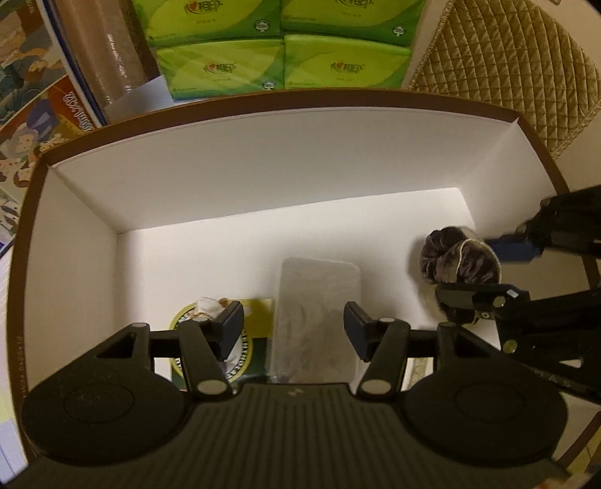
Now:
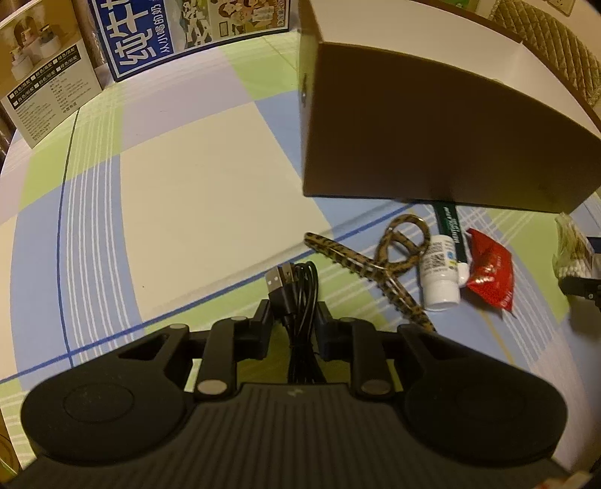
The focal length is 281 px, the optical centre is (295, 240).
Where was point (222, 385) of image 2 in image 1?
on the gripper
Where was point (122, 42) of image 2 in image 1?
out of view
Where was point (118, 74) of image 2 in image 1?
out of view
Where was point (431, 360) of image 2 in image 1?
on the gripper
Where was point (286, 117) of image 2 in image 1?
hidden
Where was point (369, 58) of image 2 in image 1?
moved
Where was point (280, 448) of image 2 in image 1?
on the gripper
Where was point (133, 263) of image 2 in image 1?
out of view
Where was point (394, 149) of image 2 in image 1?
out of view
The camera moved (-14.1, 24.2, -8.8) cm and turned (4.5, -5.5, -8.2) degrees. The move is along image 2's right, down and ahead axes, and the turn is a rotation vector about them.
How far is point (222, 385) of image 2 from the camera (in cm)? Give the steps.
Same point in image 1: it moves with the camera, so can't triangulate
Estimated depth ≈ 6.1 cm
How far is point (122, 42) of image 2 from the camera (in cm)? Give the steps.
Same point in image 1: out of view, so can't triangulate
Estimated depth ≈ 24.6 cm
